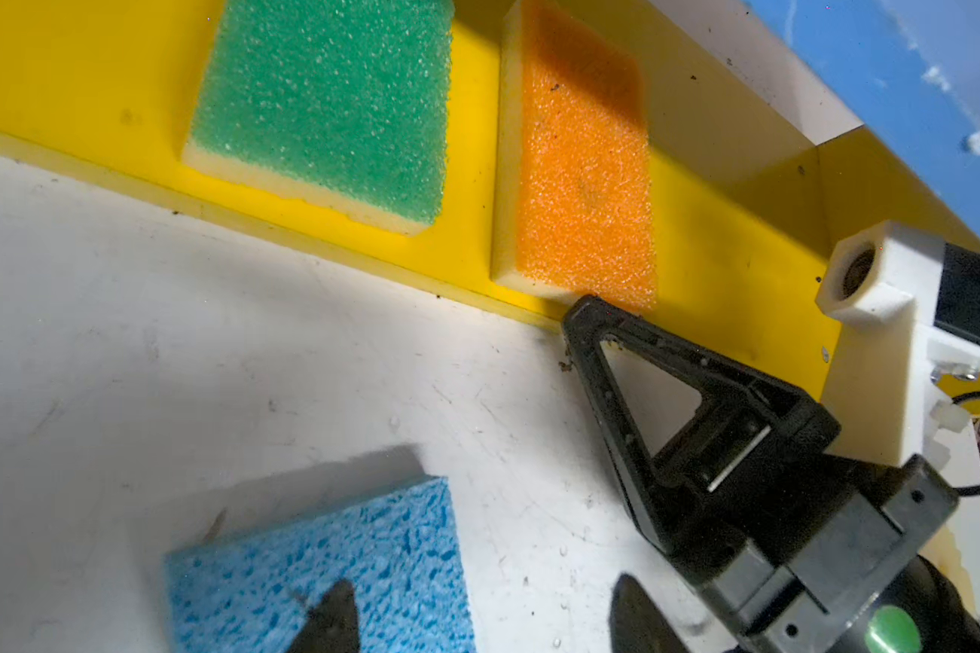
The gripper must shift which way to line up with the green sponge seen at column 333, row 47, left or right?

left

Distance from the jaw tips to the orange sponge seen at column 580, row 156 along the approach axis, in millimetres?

about 142 mm

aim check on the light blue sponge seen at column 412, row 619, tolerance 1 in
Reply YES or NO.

NO

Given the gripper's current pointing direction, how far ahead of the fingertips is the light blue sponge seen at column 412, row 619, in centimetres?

about 3.0 cm

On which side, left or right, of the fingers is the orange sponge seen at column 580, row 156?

right

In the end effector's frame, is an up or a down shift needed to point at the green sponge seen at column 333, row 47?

up

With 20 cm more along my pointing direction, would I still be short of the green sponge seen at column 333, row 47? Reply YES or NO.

NO

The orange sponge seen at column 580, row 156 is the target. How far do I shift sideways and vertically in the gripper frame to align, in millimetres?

41 mm right / 48 mm up

